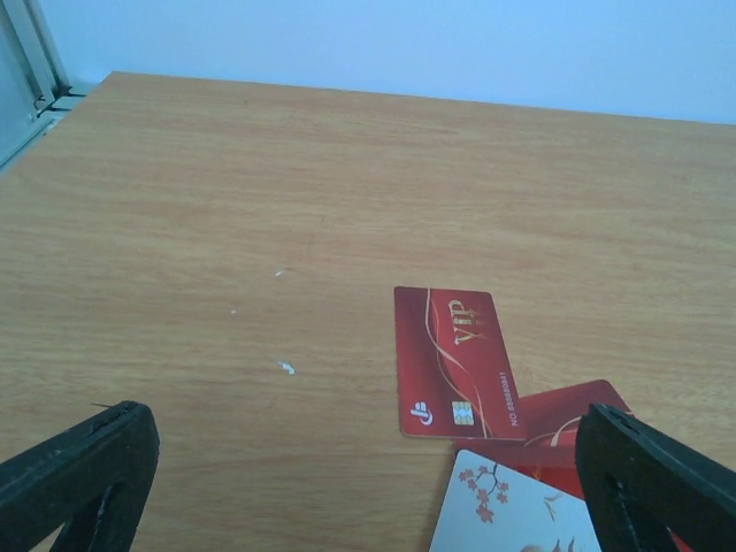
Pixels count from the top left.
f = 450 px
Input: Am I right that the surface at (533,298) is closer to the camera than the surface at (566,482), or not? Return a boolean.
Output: false
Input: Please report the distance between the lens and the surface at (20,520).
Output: 6.0 cm
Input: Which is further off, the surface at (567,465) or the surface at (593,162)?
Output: the surface at (593,162)
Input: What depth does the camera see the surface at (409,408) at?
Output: 19.6 cm
